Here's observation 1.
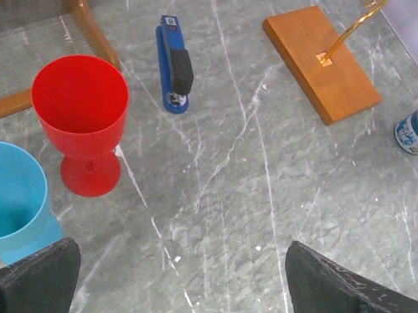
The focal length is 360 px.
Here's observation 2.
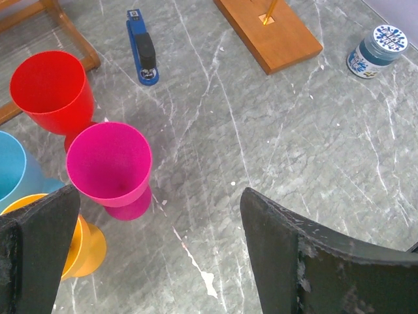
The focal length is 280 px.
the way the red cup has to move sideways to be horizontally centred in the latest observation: right.
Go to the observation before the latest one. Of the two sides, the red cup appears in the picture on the left.
